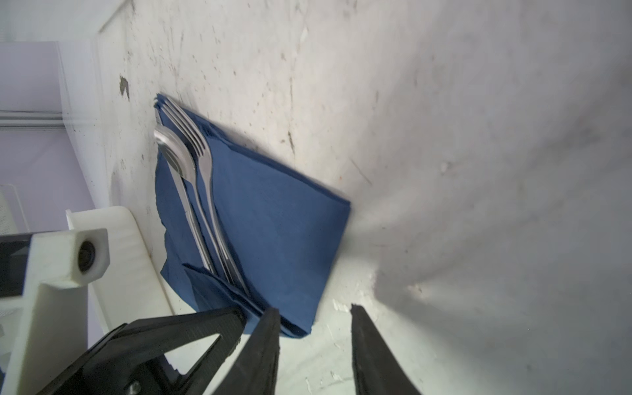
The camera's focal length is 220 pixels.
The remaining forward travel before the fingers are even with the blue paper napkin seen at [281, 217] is 1.6 inches.
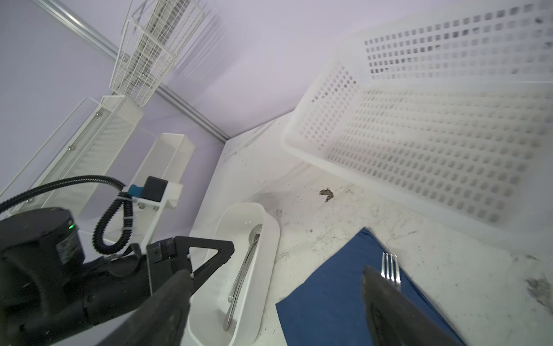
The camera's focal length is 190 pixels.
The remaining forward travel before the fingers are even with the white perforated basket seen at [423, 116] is 10.1 inches.
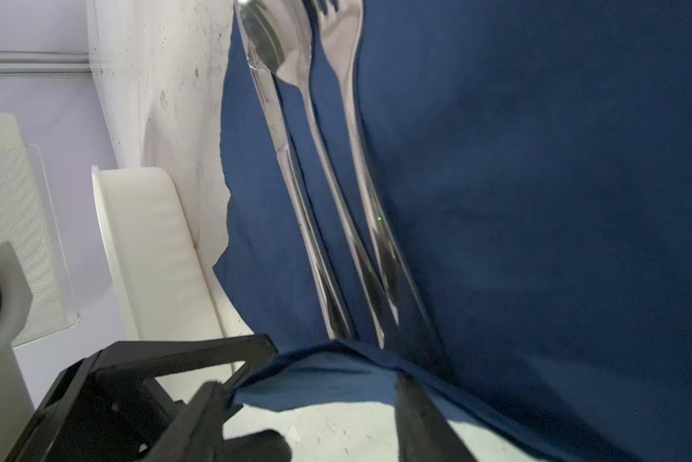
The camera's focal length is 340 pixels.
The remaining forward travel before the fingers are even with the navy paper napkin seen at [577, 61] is 0.4 inches.
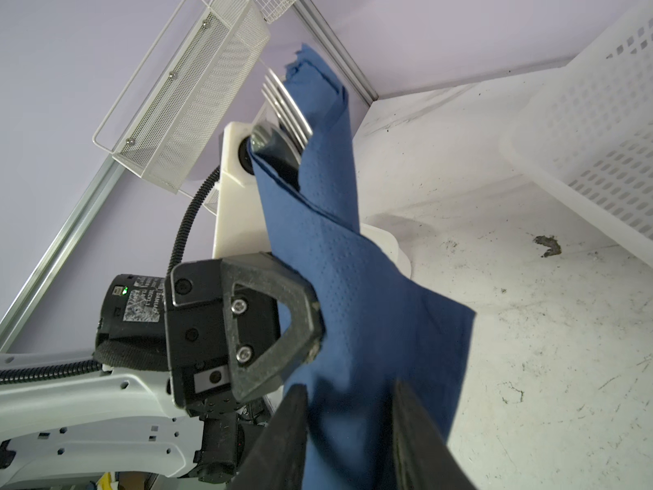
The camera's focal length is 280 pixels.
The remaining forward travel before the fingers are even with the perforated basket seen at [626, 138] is 10.6 inches.
